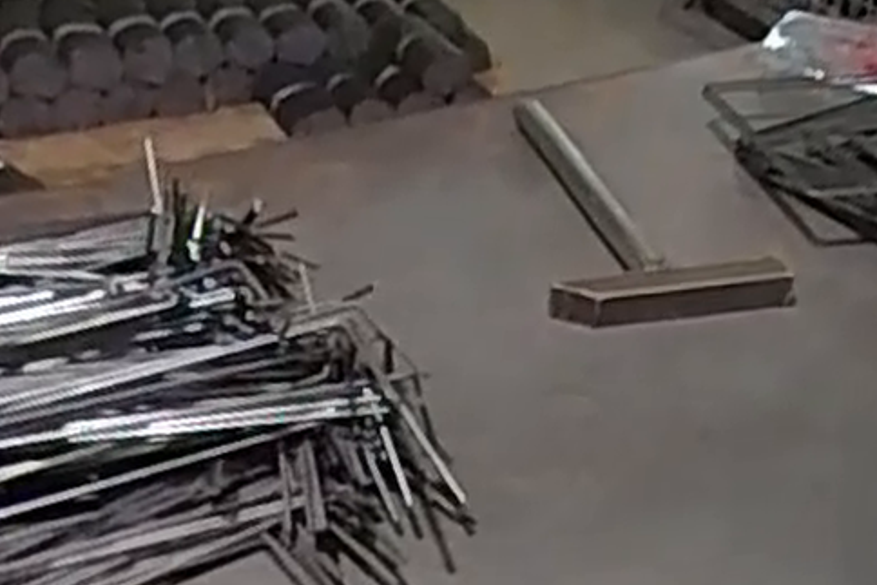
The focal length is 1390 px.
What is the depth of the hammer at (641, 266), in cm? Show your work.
Edges: (512, 115), (794, 302)
Real size across the view: about 19.5 cm
Apparent size = sqrt((794 - 512)^2 + (302 - 115)^2) = 338 px
Distance = focal length * real size / apparent size = 1390 * 19.5 / 338 = 80.2 cm
